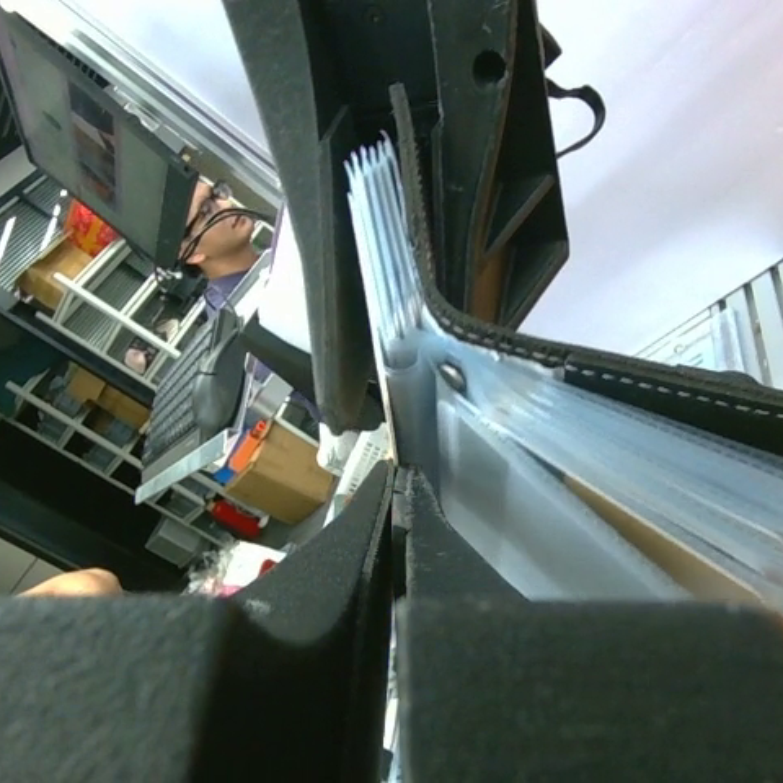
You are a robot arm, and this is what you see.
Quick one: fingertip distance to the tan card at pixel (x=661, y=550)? Around 2.2 inches.
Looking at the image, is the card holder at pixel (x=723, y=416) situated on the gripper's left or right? Right.
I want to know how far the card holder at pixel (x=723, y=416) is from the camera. Around 4.4 inches.
